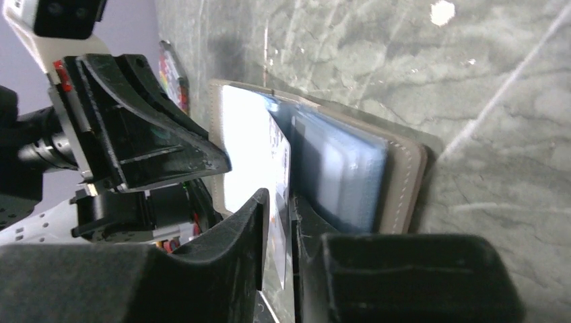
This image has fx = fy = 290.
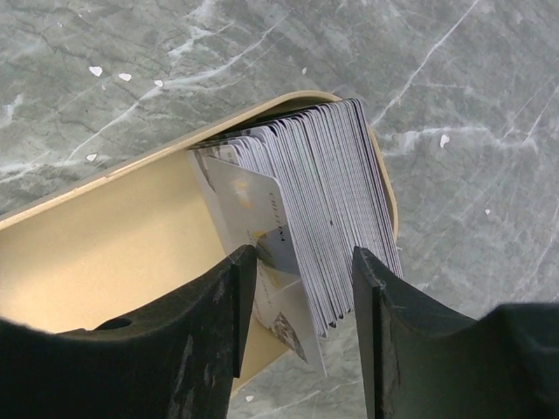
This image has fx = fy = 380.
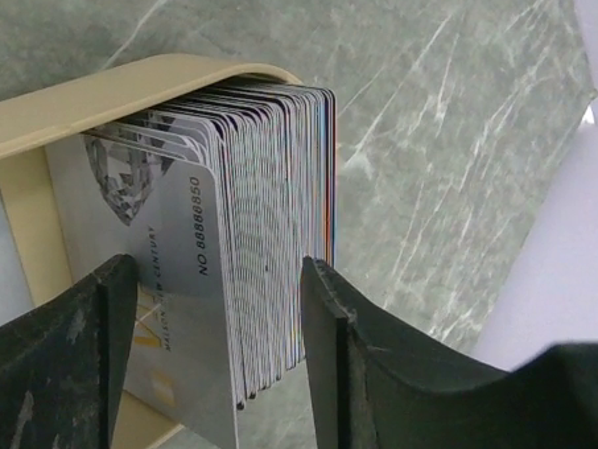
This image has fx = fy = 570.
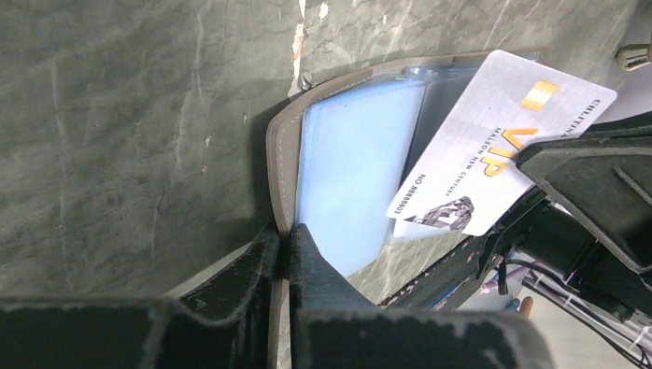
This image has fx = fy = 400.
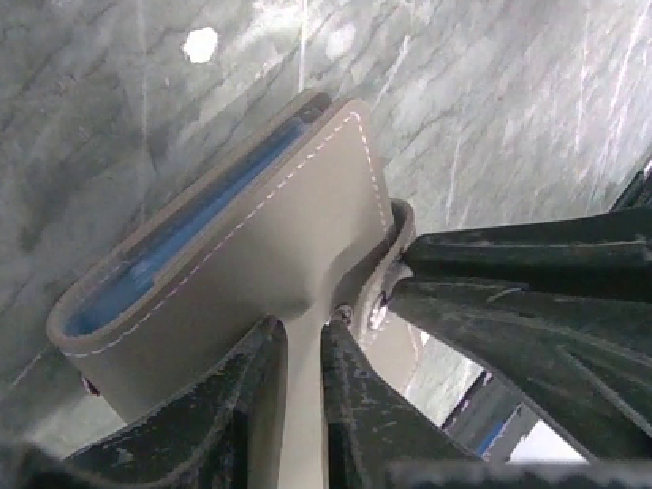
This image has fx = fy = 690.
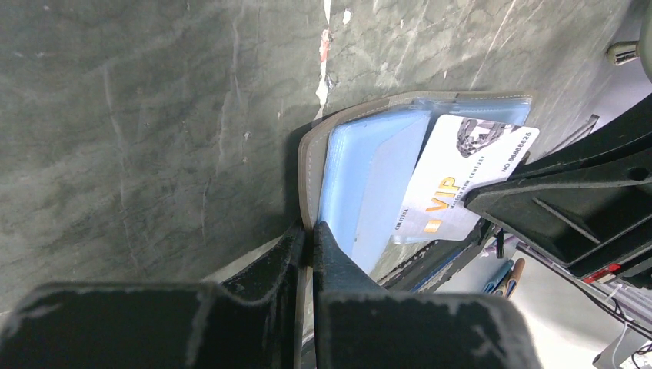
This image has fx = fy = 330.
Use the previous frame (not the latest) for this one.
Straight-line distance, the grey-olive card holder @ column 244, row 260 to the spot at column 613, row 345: 7.0 cm.
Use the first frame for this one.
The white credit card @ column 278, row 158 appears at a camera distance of 14.4 cm.
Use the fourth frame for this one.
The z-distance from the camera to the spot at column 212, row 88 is 10.6 cm.
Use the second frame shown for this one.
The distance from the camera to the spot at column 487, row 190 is 28.0 cm.
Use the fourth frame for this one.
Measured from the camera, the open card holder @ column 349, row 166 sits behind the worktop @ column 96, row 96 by 6.4 cm.
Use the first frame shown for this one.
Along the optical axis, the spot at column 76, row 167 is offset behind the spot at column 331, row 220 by 12.3 cm.
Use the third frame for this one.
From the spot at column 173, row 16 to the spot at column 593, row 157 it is 46.7 cm.
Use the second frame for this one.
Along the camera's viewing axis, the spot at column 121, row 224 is 16.9 cm out.
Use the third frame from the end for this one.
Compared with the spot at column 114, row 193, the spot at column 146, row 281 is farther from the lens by 2.2 cm.
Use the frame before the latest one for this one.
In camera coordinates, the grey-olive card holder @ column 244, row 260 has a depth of 13.1 cm.
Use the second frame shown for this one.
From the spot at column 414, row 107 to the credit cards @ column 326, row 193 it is 13.0 cm.
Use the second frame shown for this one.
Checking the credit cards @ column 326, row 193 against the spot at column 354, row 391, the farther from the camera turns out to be the spot at column 354, row 391.
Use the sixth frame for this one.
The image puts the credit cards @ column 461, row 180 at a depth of 18.2 cm.
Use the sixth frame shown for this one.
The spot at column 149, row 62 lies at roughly 8.0 cm from the camera.
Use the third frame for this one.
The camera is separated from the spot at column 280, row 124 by 14.4 cm.
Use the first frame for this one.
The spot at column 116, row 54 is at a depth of 58.0 cm.
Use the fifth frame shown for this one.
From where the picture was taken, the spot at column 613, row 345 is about 12.5 cm away.
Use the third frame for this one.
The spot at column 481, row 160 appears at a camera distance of 37.6 cm.
